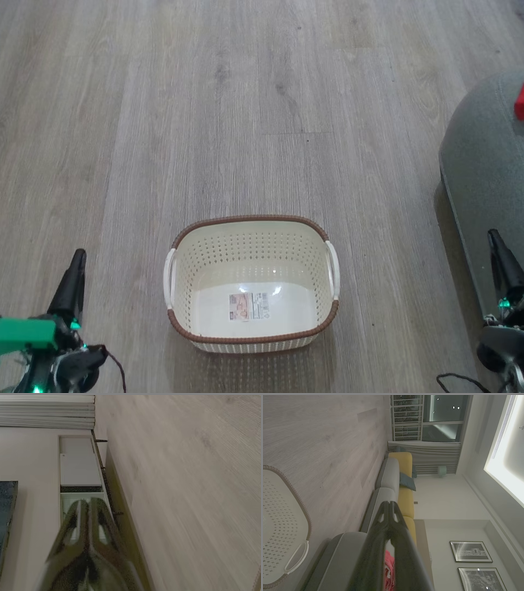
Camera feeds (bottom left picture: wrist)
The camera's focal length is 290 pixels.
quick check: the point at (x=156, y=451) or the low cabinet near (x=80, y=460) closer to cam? the point at (x=156, y=451)
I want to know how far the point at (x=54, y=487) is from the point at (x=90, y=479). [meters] 0.65m
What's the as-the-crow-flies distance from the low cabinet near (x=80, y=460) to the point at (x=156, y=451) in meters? 1.09m
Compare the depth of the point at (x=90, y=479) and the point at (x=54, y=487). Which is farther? the point at (x=54, y=487)
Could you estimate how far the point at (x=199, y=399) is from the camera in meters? 1.10m
